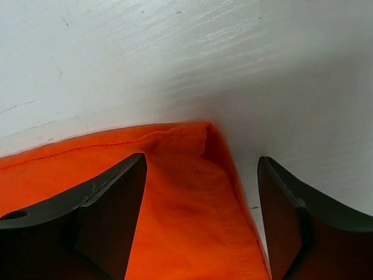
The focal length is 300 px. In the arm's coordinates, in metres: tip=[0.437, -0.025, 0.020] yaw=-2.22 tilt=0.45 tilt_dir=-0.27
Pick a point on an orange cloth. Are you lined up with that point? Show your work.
Orange cloth: at (175, 211)
Spot straight below the gripper: (204, 157)
Gap right in the picture ~ -0.018 m
Gap up in the picture ~ -0.041 m
Picture right, in the arm's axes = (cos(yaw), sin(yaw)) = (cos(-2.22), sin(-2.22)) = (-0.605, -0.797)
Picture up, in the arm's axes = (-sin(yaw), cos(yaw)) = (0.797, -0.605)
Move = gap right * picture right + gap up * picture up = -0.018 * (-0.605, -0.797) + (-0.041) * (0.797, -0.605) = (-0.022, 0.039) m
New position = tip + move = (0.437, -0.025) + (-0.022, 0.039) = (0.415, 0.014) m
Distance to move = sqrt((-0.022)**2 + 0.039**2) = 0.045 m
Lined up (within 0.02 m)? 0.045 >= 0.02, so no
